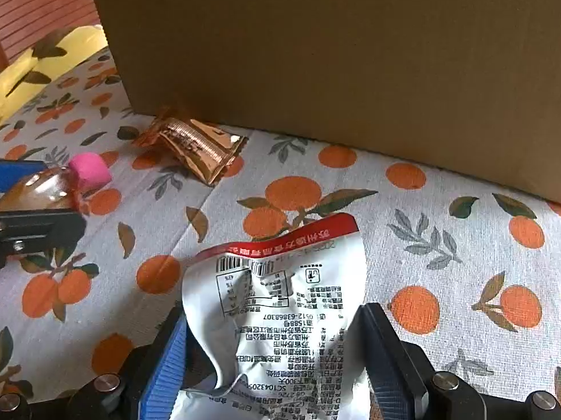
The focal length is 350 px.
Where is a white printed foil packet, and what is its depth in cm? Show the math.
Pixel: (269, 308)
Edge pixels: (190, 327), (358, 336)
Apparent span = sqrt((358 - 190)^2 + (336 - 327)^2) = 168 px
Actual span ≈ 5.3 cm
Depth = focal length * actual span / apparent span = 350 * 5.3 / 168 = 11.0 cm
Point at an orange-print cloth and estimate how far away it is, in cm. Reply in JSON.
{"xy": [536, 295], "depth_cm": 11.9}
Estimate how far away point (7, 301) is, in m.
0.142
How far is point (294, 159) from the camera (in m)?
0.187
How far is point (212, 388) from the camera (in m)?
0.102
